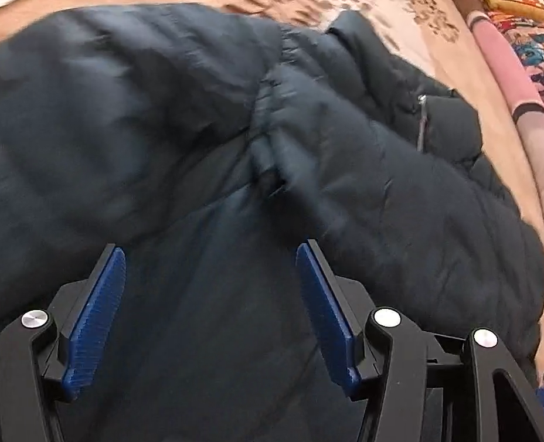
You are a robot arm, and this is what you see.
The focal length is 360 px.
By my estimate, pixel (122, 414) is 13.7 centimeters from the camera.
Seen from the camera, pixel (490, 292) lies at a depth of 28.8 centimeters.
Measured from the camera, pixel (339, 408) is 18.4 centimeters away.
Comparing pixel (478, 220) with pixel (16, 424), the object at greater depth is pixel (478, 220).
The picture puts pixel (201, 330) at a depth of 16.6 centimeters.
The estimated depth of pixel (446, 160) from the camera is 36.8 centimeters.
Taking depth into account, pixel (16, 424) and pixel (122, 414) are 11.4 centimeters apart.
